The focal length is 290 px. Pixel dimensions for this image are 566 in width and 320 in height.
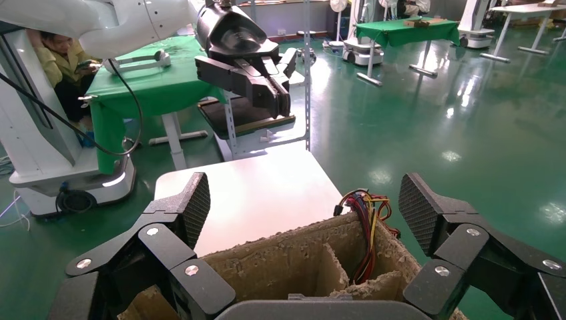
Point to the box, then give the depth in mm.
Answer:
(267, 259), 464 mm

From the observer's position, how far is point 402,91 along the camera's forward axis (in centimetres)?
334.0

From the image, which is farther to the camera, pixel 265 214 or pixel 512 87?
pixel 512 87

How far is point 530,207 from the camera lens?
1.770m

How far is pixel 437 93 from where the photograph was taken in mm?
3256

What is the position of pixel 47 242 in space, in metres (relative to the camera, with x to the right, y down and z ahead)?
(-1.360, 0.453, 1.646)

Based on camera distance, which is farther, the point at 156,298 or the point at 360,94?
the point at 360,94

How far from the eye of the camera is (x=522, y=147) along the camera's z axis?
2309 millimetres

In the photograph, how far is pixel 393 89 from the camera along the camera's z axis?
340.2 centimetres

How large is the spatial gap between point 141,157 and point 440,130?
2560 millimetres

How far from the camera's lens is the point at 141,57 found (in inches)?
61.63

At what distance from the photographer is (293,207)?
911mm

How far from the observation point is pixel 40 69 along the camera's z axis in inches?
59.40

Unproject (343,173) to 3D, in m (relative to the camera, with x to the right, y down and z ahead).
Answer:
(0.419, 0.075, 2.094)

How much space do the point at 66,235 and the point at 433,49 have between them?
17.580 feet

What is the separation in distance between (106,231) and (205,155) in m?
0.897

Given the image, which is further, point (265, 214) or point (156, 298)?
point (265, 214)

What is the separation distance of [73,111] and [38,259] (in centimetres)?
95.2
